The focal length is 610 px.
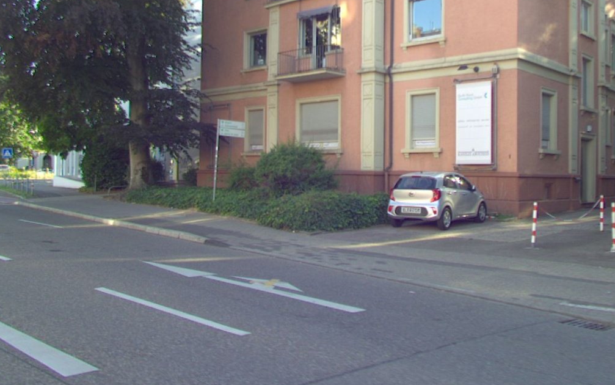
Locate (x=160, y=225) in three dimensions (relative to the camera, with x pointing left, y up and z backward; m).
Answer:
(4.07, -0.89, -17.08)

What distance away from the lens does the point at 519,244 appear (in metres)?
13.2

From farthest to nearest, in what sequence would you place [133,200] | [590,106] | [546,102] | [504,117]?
[133,200] > [590,106] > [546,102] > [504,117]

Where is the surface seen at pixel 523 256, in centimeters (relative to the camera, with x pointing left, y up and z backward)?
(-403, -116, -1141)

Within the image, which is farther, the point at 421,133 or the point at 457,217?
the point at 421,133

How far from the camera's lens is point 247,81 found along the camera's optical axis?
27314 mm

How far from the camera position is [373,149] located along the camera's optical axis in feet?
71.0

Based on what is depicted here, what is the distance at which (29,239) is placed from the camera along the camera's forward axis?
13607mm

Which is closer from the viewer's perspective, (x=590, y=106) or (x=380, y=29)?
(x=380, y=29)

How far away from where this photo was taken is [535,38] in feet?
64.5

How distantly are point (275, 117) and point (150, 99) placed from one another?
261 inches

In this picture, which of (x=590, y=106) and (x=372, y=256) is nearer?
(x=372, y=256)

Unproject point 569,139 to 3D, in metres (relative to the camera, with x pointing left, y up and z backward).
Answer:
(-9.47, 1.87, -21.74)

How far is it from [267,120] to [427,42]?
7756 mm

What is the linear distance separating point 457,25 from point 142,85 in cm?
1421

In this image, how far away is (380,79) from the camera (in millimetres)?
21853

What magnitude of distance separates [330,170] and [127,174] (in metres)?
12.9

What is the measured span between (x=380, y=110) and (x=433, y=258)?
11.2 meters

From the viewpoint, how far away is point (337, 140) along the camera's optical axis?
22812mm

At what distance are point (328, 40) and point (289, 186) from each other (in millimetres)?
11532

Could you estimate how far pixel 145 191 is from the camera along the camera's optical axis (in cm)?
2692

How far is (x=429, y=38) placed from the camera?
20941 mm

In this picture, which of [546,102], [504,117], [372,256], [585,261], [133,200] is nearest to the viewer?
[585,261]
